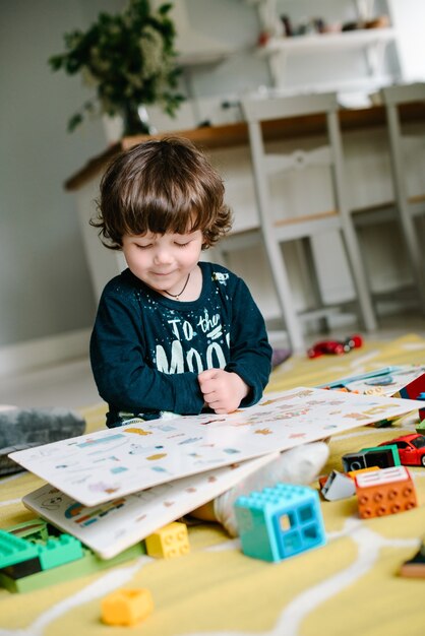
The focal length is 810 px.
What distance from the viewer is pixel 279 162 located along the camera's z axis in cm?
268

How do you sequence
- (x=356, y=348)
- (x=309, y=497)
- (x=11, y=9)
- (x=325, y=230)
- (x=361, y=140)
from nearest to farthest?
1. (x=309, y=497)
2. (x=356, y=348)
3. (x=325, y=230)
4. (x=361, y=140)
5. (x=11, y=9)

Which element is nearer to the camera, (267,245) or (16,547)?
(16,547)

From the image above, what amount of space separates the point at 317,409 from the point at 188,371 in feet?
0.90

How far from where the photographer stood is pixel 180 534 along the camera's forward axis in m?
0.86

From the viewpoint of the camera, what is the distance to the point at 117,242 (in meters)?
1.21

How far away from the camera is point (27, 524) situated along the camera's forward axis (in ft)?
3.29

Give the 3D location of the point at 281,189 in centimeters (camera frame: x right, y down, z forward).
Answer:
(27, -50, 317)

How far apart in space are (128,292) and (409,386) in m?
0.45

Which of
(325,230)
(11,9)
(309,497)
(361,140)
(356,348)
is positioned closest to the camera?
(309,497)

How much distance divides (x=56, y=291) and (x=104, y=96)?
1.65 meters

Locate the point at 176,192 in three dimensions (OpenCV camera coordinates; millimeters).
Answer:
(-50, -173, 1117)

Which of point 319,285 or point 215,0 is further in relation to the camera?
point 215,0

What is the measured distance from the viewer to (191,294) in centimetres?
125

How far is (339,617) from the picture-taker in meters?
0.63

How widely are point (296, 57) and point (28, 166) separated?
154 centimetres

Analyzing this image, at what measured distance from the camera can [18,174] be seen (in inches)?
165

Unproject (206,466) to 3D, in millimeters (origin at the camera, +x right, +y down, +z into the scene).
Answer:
(-6, 152, 827)

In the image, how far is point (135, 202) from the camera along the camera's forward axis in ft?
3.61

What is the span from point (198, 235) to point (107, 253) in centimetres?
186

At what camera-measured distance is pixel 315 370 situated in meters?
2.07

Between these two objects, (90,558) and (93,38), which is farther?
(93,38)

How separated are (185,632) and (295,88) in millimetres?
4013
